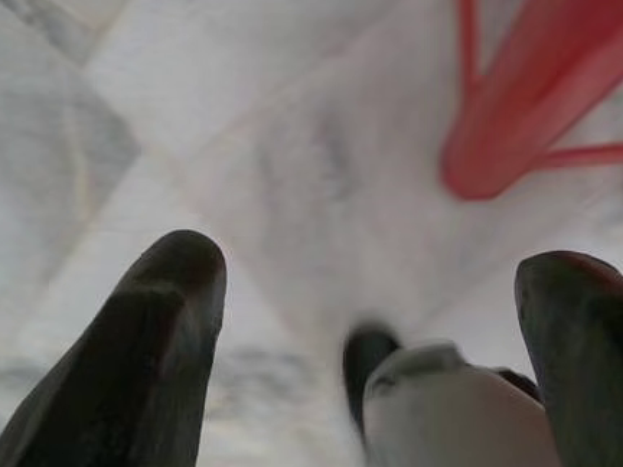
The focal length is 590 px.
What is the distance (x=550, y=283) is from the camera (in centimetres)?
9.2

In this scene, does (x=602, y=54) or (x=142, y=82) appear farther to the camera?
(x=142, y=82)

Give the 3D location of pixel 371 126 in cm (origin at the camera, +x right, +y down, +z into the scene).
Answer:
(6.8, -12.4, 67.8)

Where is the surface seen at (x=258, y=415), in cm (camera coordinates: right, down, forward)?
(-6.0, 20.3, 65.1)

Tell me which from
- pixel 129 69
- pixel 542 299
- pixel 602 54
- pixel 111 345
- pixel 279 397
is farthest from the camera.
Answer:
pixel 129 69

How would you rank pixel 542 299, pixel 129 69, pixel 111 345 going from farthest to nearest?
pixel 129 69, pixel 542 299, pixel 111 345

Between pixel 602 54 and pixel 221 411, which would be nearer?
pixel 602 54

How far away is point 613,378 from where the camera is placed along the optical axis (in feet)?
0.227

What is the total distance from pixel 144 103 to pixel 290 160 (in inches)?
7.62

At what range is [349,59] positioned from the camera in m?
0.694

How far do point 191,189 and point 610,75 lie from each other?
0.473 meters

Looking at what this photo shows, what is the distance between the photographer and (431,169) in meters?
0.663

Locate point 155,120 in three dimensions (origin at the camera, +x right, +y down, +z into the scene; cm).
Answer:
(-18.9, -13.6, 70.8)

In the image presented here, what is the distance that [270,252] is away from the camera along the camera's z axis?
0.673 meters

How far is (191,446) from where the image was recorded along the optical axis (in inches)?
3.40

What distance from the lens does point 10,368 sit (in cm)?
69.6

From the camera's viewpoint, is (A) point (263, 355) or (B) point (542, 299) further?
(A) point (263, 355)

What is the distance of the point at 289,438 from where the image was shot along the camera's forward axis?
25.40 inches

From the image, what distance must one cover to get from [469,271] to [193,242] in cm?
58.5

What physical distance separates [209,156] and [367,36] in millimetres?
236

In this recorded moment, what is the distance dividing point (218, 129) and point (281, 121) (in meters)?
0.076

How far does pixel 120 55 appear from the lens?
72.6 centimetres

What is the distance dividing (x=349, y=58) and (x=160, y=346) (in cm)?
66.8
